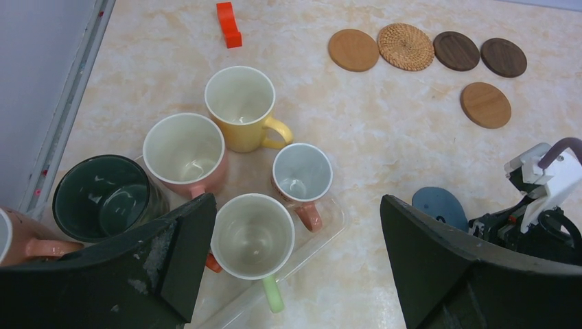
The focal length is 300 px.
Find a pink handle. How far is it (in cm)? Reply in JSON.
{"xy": [310, 217], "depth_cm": 33.3}
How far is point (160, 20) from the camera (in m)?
0.492
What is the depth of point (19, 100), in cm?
40.4
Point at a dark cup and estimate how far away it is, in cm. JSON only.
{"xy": [103, 195], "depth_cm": 35.0}
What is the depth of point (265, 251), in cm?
37.5
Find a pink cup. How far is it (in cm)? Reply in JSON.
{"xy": [184, 153], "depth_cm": 37.9}
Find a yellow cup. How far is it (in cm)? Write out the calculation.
Location: (241, 103)
Edges: (228, 67), (260, 146)
Apparent span = √((260 - 228)² + (146 - 67)²) = 85 px
Actual span ≈ 10.8 cm
Depth = focal length × actual span / apparent span = 300 × 10.8 / 85 = 38.1 cm
